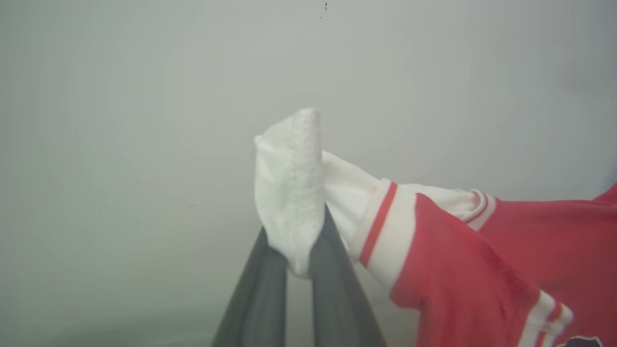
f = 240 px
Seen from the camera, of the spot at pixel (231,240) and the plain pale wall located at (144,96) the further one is the spot at pixel (231,240).
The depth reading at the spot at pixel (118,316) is 46.9 cm.
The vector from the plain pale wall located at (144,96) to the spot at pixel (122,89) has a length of 3.3 cm.
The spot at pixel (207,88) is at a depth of 37.7 cm.
